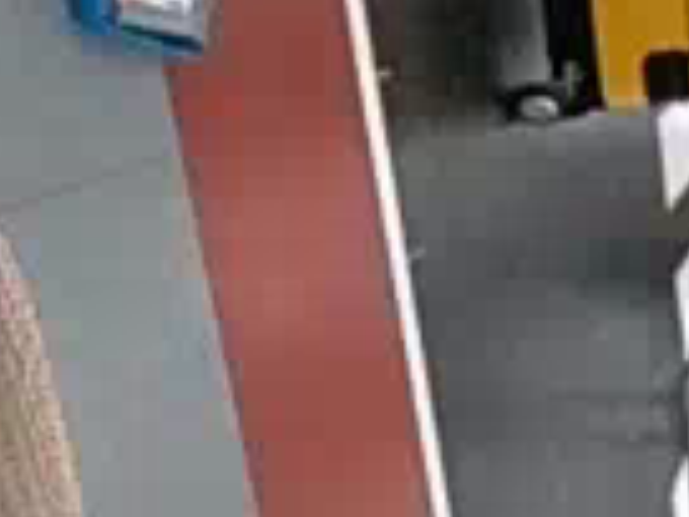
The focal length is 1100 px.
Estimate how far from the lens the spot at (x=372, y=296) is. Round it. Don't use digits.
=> two hundred ninety-two centimetres
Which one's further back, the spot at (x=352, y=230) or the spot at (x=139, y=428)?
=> the spot at (x=352, y=230)
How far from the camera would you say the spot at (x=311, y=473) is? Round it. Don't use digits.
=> two hundred fifty-seven centimetres
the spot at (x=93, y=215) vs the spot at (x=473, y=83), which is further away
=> the spot at (x=473, y=83)
